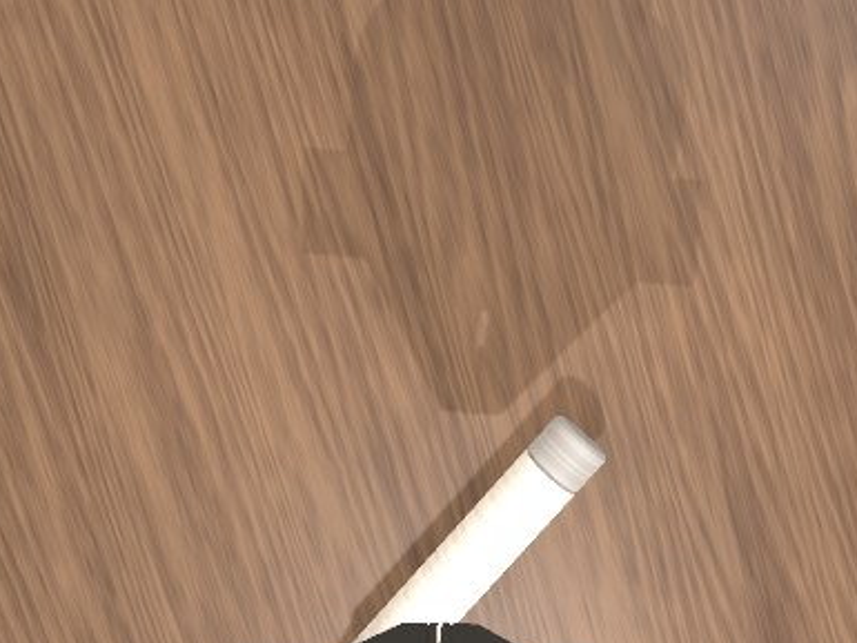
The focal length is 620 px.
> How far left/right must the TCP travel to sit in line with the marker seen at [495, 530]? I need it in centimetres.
1.4 cm to the right.
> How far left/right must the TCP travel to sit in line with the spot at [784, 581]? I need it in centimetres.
10.0 cm to the right.
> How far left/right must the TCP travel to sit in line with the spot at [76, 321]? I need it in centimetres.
11.0 cm to the left.
